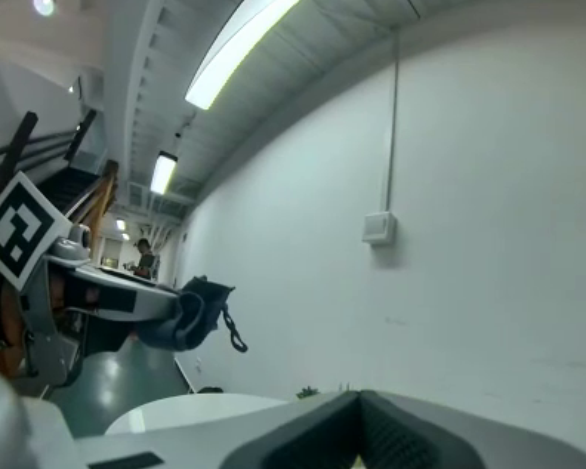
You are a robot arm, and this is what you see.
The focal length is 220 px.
<question>How far back from the lens is the spot at (267,125) in inches? Just the number.</question>
<answer>76.4</answer>
<question>How far back from the lens is the cloth at (194,311) in inches? Just the number.</question>
<answer>7.6</answer>
<question>How far back from the lens is the spot at (440,435) in inches? Just the number.</question>
<answer>1.6</answer>
